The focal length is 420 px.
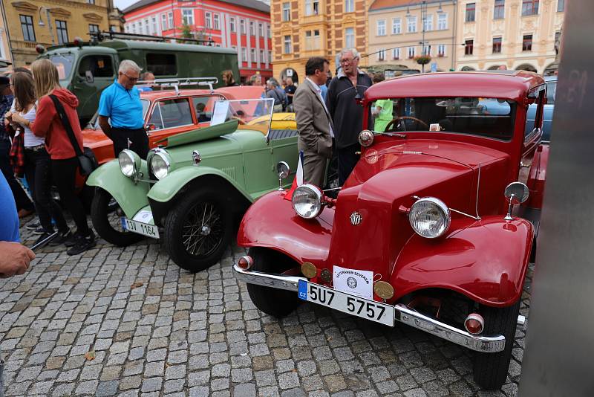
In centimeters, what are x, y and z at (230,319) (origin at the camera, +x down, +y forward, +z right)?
(93, 328, -51)

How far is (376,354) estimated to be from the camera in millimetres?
2805

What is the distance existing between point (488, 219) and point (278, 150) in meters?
3.18

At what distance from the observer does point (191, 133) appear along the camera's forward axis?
184 inches

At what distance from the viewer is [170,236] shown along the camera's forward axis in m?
3.86

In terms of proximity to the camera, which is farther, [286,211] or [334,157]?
[334,157]

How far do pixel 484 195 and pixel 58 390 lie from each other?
10.0ft

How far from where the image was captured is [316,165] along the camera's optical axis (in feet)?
15.7

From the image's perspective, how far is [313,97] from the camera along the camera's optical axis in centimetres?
450

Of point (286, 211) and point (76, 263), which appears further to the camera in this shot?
point (76, 263)

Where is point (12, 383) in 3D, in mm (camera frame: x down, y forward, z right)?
(1142, 2625, -1762)

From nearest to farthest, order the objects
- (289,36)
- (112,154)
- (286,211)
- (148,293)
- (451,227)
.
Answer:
(451,227) → (286,211) → (148,293) → (112,154) → (289,36)

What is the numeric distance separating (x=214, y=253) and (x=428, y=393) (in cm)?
247

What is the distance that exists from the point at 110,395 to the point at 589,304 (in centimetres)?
256

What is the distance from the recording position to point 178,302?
356cm

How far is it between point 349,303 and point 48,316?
2.50 meters

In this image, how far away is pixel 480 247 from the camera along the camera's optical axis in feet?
7.55

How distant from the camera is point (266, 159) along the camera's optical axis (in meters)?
5.21

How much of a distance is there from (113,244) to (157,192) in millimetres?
1476

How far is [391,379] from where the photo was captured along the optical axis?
8.40ft

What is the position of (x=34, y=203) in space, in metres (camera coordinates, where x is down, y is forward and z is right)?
(0.06, 5.03, -3.11)

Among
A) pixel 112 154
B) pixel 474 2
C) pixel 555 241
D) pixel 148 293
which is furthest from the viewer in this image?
pixel 474 2

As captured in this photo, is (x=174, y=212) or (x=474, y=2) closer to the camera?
(x=174, y=212)
